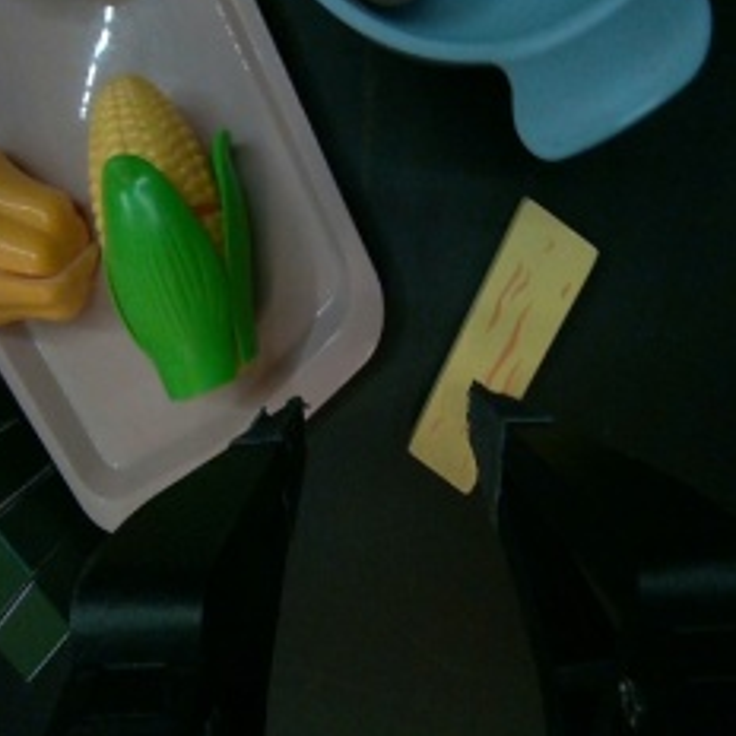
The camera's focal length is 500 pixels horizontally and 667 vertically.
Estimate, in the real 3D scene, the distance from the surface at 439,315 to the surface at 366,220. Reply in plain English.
Estimated: 3.7 cm.

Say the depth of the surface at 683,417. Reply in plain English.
The camera is 17.3 cm from the surface at 683,417.

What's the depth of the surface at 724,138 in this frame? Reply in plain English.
The camera is 15.1 cm from the surface at 724,138.

